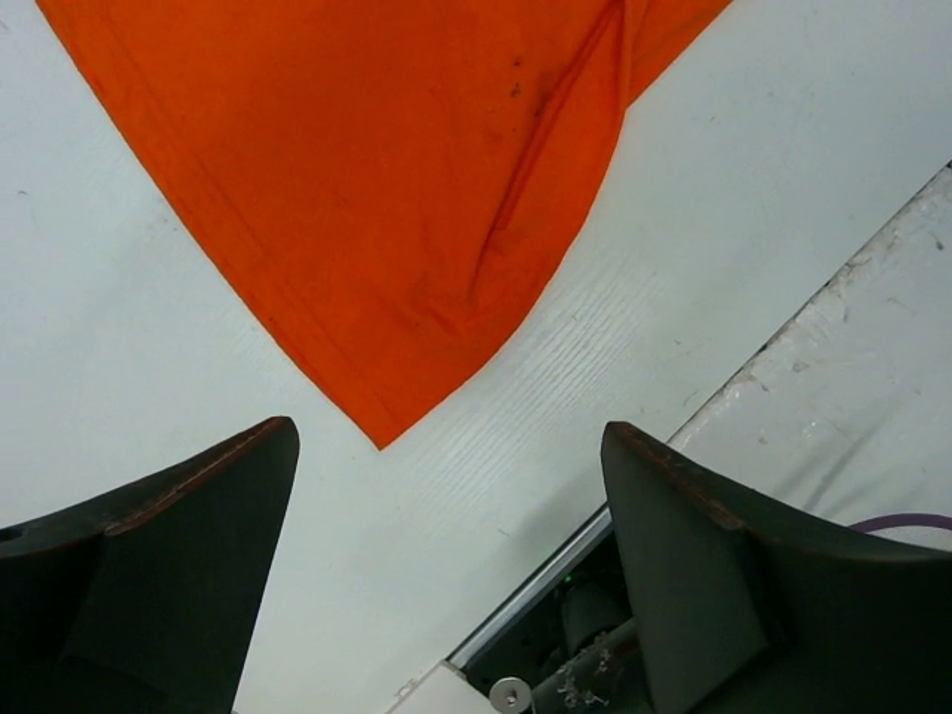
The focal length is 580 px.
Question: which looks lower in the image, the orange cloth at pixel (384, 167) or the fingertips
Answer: the fingertips

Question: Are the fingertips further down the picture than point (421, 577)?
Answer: no

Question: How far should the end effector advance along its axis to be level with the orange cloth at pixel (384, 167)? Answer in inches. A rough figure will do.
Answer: roughly 8 in

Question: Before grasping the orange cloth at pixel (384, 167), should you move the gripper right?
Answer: no

